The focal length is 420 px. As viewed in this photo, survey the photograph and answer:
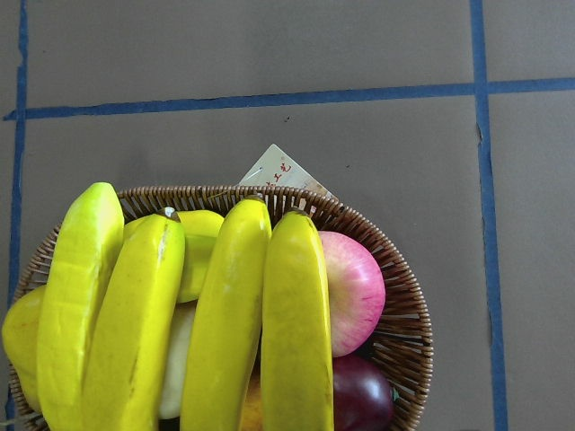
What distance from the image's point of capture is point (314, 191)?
33.0cm

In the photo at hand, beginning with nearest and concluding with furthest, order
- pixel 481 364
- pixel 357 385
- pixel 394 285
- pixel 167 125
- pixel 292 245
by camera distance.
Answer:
pixel 292 245 → pixel 357 385 → pixel 394 285 → pixel 481 364 → pixel 167 125

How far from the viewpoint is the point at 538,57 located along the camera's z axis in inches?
13.23

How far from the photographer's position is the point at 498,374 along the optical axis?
1.053 ft

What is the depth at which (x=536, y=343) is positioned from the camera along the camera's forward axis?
1.052ft

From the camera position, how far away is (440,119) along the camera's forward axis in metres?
0.34

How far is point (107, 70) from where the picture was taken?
0.37m

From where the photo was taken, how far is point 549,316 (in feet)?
1.05

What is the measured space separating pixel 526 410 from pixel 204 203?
293 mm

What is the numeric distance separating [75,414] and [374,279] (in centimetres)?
19.4

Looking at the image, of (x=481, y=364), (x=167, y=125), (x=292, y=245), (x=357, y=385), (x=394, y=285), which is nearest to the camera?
(x=292, y=245)

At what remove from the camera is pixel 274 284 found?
0.23 metres

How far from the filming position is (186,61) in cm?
36.4

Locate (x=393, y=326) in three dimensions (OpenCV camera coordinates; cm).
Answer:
(7.8, 8.4, 30.9)

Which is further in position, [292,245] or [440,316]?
[440,316]

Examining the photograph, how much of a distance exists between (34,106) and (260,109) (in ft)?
0.68

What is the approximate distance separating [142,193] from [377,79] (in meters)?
0.21

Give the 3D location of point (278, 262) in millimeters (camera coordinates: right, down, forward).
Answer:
(-5, 27, 230)

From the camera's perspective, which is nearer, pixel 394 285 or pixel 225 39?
pixel 394 285

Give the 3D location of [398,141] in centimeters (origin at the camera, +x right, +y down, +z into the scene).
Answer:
(9.0, -6.0, 34.2)

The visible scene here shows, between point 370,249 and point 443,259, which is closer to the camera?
point 370,249

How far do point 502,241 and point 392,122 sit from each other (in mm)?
129

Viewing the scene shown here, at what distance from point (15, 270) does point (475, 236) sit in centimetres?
39.1
